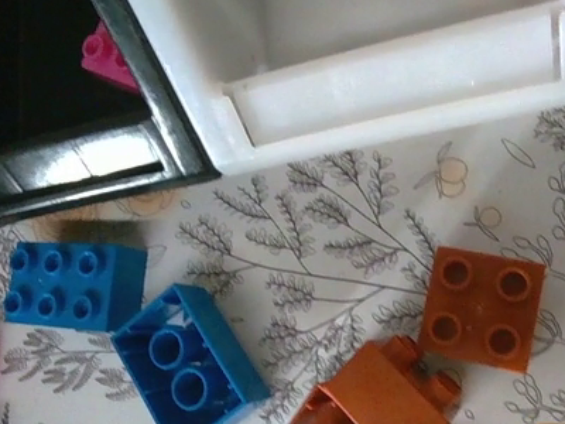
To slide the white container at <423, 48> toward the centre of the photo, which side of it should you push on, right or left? right
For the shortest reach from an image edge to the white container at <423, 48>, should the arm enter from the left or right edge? right
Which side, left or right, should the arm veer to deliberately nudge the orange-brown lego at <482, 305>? right
